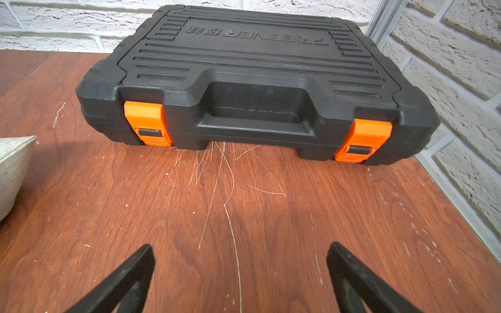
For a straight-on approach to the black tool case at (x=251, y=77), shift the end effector 0.01 metres right and 0.07 metres up.
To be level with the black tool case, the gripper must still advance 0.14 metres.
